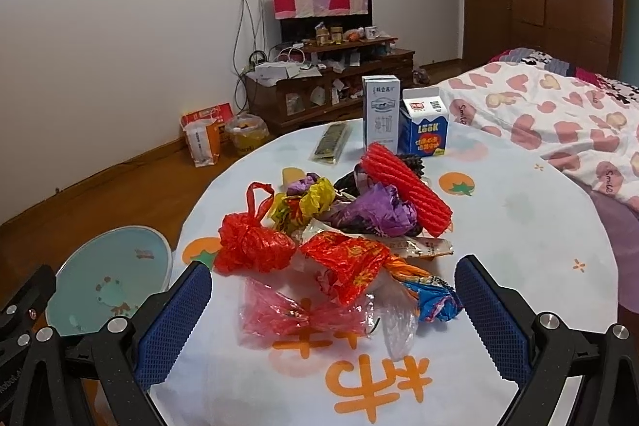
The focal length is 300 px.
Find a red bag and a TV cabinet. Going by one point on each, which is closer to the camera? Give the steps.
Red bag: at (250, 241), depth ≈ 28.3 cm
TV cabinet: at (328, 85), depth ≈ 210.6 cm
Compare the depths: 28.3 < 210.6
Answer: red bag
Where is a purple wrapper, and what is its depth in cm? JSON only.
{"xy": [382, 212], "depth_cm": 26.8}
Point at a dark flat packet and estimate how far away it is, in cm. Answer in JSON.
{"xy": [331, 144], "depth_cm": 51.4}
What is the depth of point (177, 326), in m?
0.077
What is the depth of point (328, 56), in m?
2.115
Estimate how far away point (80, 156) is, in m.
1.530
